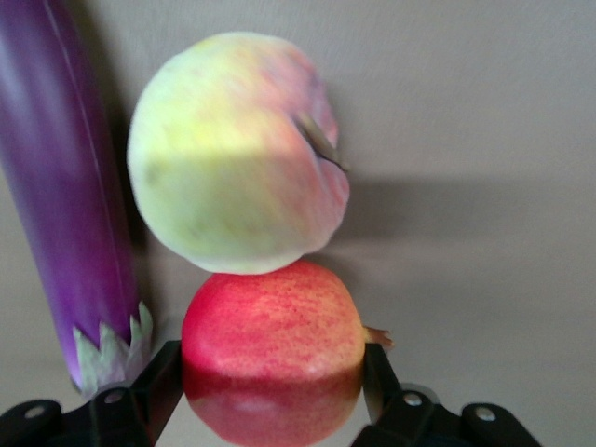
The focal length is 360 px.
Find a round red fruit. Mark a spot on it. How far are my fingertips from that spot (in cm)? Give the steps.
Where the fingertips would meet: at (276, 356), depth ~ 16.4 cm
Round red fruit: at (273, 326), depth ~ 12.1 cm
Ahead = object depth - fingertip depth = 12.1 - 16.4 = -4.3 cm
Right of the fingertips ~ 0.2 cm
Down from the fingertips ~ -2.6 cm
Straight-line distance = sqrt(ahead**2 + right**2 + down**2) = sqrt((-4.3)**2 + 0.2**2 + (-2.6)**2) = 5.0 cm
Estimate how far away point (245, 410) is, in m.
0.12
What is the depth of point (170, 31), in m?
0.15
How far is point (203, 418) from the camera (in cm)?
12.9
